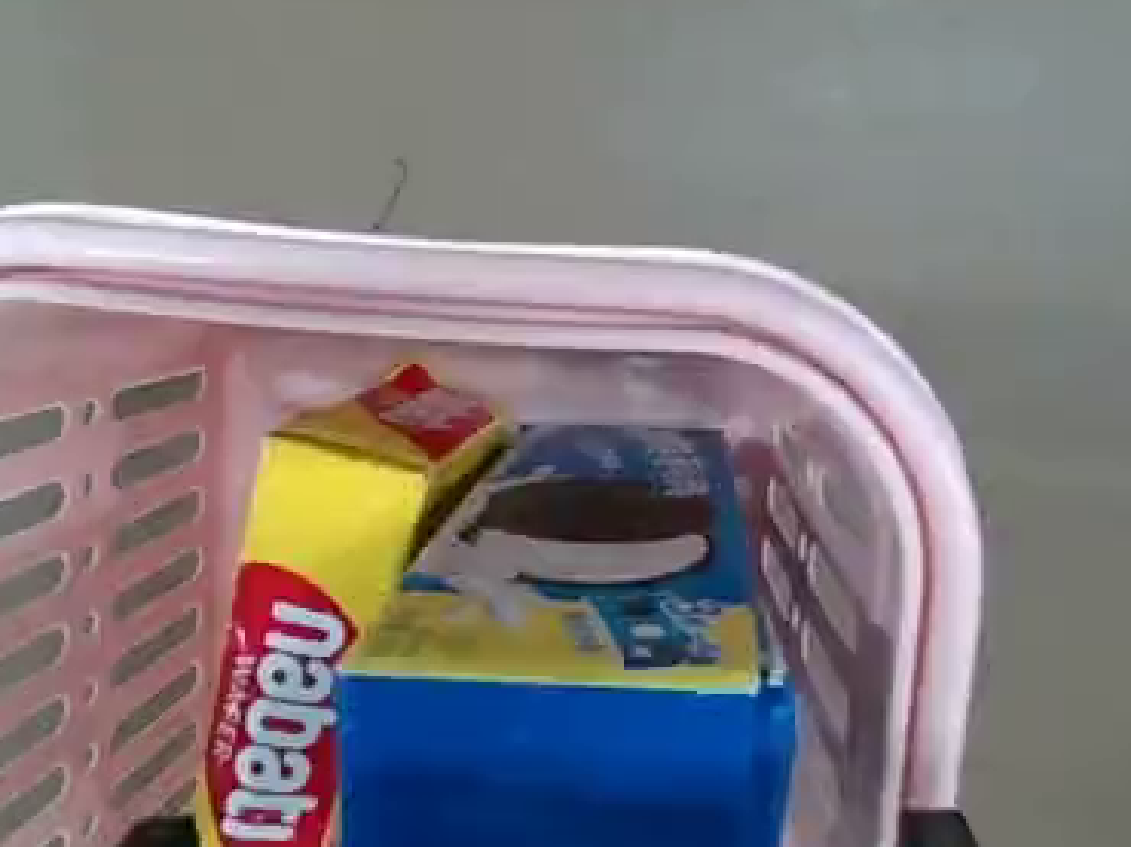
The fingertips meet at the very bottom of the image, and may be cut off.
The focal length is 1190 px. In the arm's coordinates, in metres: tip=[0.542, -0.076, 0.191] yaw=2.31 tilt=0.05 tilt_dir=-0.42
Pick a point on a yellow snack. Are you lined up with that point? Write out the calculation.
Yellow snack: pixel (356, 475)
Spot straight below the gripper: (570, 784)
Offset right in the image ≈ -0.054 m
Offset up in the image ≈ 0.027 m
Image right, in the arm's axes = (cos(yaw), sin(yaw)) = (cos(2.31), sin(2.31)) = (-0.674, 0.739)
Image up, in the arm's axes = (-sin(yaw), cos(yaw)) = (-0.739, -0.674)
Move = offset right × image right + offset up × image up = -0.054 × (-0.674, 0.739) + 0.027 × (-0.739, -0.674) = (0.016, -0.058) m
New position = tip + move = (0.542, -0.076) + (0.016, -0.058) = (0.558, -0.134) m
Length of the move = √(0.016² + (-0.058)²) = 0.060 m
Lined up (within 0.02 m)? 0.060 ≥ 0.02, so no
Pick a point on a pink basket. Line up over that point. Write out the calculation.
Pink basket: pixel (1, 438)
Spot straight below the gripper: (570, 784)
Offset right in the image ≈ -0.120 m
Offset up in the image ≈ 0.038 m
Image right, in the arm's axes = (cos(yaw), sin(yaw)) = (cos(2.31), sin(2.31)) = (-0.674, 0.739)
Image up, in the arm's axes = (-sin(yaw), cos(yaw)) = (-0.739, -0.674)
Move = offset right × image right + offset up × image up = -0.120 × (-0.674, 0.739) + 0.038 × (-0.739, -0.674) = (0.053, -0.114) m
New position = tip + move = (0.542, -0.076) + (0.053, -0.114) = (0.595, -0.190) m
Length of the move = √(0.053² + (-0.114)²) = 0.126 m
Lined up before the move (within 0.02 m)? 0.126 ≥ 0.02, so no
